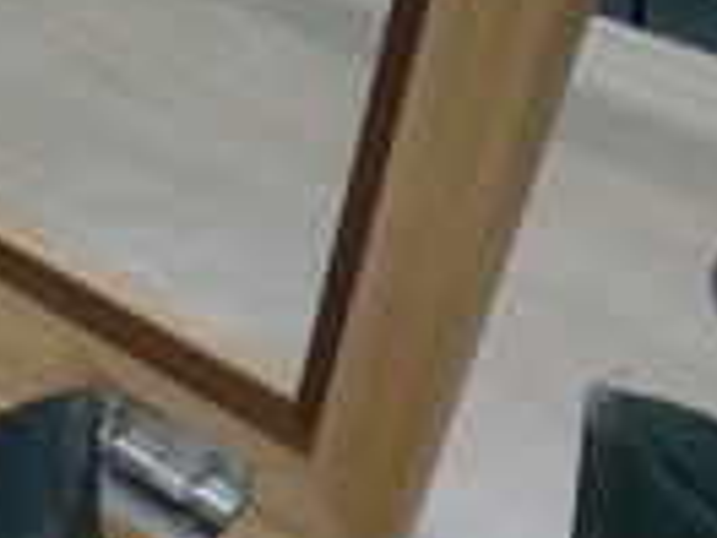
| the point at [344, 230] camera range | 7.1 in. |
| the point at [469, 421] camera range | 12.3 in. |
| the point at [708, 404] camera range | 12.6 in. |
